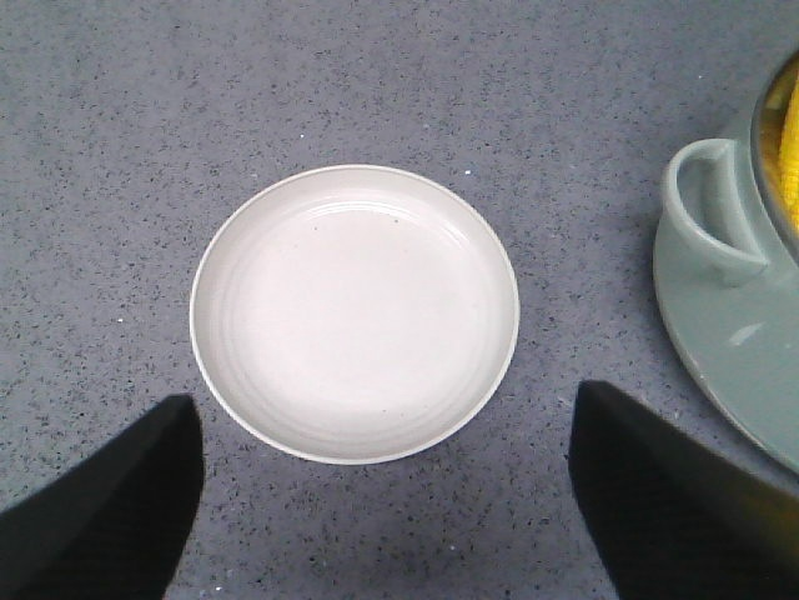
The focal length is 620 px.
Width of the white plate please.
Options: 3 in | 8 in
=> 8 in
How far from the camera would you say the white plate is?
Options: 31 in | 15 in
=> 15 in
